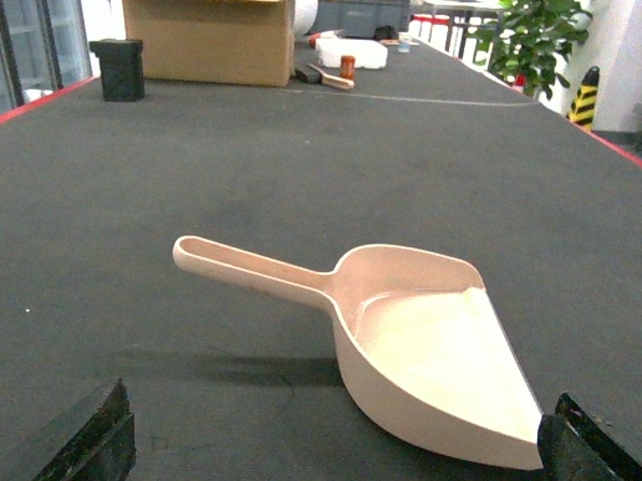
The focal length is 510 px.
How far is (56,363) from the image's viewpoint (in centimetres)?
38.5

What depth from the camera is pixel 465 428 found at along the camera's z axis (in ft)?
1.02

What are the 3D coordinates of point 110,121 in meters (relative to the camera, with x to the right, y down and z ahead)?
(-0.482, -0.273, 1.148)

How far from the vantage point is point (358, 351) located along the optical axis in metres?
0.33

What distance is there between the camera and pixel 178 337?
1.399 feet

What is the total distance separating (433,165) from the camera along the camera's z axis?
90.7cm

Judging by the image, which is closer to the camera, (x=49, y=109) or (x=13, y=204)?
(x=13, y=204)

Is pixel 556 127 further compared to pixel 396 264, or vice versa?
pixel 556 127

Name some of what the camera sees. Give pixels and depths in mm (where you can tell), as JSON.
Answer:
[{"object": "tray", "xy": [424, 351], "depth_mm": 417}, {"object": "cardboard box", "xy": [213, 32]}]

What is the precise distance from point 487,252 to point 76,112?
1035 mm

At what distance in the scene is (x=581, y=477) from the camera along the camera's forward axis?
8.7 cm

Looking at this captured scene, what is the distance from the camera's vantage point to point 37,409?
1.113 feet

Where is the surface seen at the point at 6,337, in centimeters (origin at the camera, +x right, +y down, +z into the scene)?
(-26.8, 8.3, 41.3)

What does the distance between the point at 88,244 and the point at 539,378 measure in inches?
19.46

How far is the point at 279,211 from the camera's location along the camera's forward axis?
27.50 inches

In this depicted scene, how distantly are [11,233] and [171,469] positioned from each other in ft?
1.43

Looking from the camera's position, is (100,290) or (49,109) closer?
(100,290)

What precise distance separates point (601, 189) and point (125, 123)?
96.0 centimetres
